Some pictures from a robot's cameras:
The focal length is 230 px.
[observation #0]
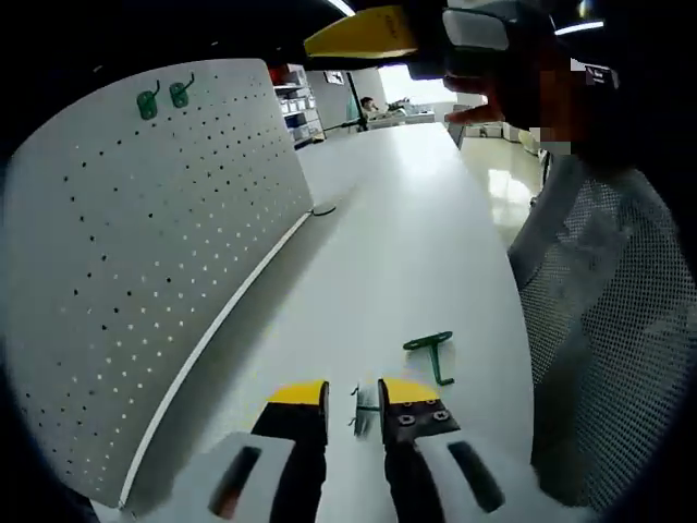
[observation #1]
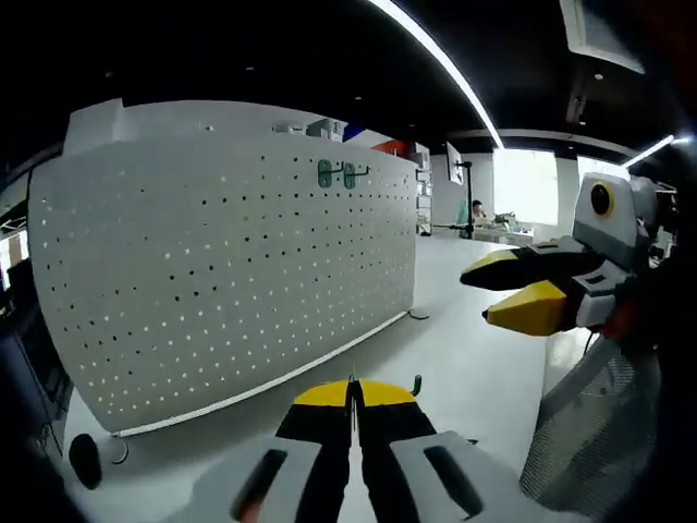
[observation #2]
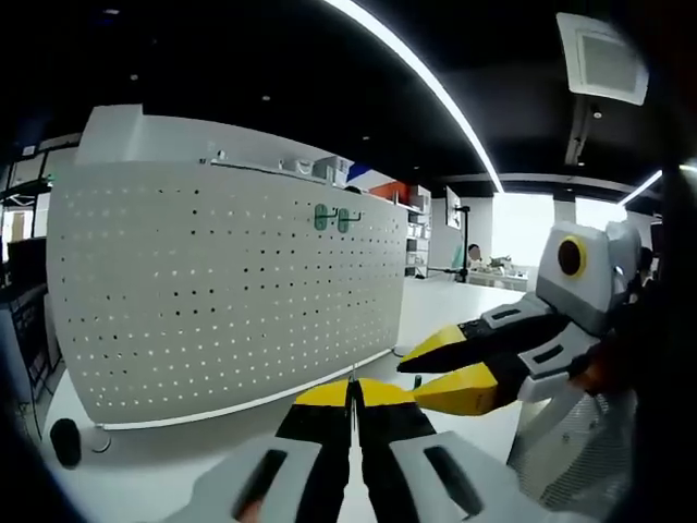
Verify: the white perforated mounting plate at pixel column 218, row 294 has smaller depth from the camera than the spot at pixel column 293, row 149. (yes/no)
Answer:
Yes
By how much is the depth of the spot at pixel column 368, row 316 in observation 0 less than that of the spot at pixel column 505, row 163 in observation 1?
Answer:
3849 millimeters
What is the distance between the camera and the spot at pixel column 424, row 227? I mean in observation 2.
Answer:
Around 4774 millimeters
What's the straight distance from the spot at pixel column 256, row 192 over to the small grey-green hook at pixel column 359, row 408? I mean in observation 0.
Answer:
Around 340 millimeters
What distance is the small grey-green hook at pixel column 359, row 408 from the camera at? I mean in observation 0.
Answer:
Around 154 millimeters
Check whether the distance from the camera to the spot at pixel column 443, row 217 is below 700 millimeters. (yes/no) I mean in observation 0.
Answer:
Yes
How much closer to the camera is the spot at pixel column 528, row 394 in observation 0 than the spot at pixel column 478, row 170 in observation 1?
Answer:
4454 millimeters
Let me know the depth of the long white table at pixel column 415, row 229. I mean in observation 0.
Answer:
Around 340 millimeters
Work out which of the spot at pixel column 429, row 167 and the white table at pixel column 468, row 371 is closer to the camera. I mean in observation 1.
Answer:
The white table at pixel column 468, row 371
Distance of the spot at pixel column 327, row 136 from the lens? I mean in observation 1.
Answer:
Around 2542 millimeters
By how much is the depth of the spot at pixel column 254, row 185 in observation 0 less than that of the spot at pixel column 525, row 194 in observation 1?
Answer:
3534 millimeters
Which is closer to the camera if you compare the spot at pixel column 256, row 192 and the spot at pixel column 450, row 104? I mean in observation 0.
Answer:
The spot at pixel column 256, row 192
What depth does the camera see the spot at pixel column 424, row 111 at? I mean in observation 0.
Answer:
Around 2955 millimeters
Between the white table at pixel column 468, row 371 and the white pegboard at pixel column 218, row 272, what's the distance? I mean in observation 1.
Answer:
Around 410 millimeters
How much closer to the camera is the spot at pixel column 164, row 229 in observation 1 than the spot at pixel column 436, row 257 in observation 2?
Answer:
5080 millimeters
